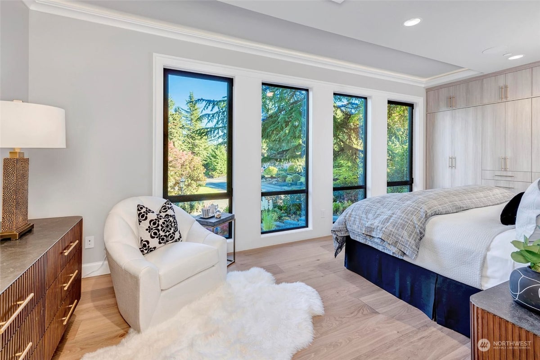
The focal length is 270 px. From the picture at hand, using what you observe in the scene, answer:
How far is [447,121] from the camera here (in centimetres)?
457

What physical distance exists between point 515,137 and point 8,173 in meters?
5.46

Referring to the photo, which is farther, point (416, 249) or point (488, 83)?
point (488, 83)

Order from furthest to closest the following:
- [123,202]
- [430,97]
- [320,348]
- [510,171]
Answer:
[430,97]
[510,171]
[123,202]
[320,348]

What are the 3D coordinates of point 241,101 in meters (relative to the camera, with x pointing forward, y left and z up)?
(3.34, 0.36, 0.98)

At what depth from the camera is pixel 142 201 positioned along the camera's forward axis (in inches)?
98.4

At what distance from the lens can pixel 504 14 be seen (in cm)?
237

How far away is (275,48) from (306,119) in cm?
104

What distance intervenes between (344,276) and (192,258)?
1.54m

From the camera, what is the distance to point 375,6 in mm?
2234

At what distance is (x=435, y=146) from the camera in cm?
480

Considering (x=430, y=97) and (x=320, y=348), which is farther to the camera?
(x=430, y=97)

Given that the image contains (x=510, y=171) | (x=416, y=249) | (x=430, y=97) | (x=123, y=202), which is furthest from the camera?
(x=430, y=97)

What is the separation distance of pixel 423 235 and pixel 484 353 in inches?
40.0

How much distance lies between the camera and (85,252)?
2662 millimetres

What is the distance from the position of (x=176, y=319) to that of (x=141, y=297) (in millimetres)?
317

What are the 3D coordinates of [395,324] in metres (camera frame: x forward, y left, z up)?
(1.91, -0.90, -1.04)

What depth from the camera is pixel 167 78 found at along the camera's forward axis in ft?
9.96

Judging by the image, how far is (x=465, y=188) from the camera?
2723mm

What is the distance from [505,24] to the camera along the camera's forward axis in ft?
8.39

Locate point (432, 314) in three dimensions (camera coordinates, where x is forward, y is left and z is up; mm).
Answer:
(1974, -1199, -996)

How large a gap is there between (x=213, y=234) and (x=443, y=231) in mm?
1862

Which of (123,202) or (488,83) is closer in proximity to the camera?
(123,202)
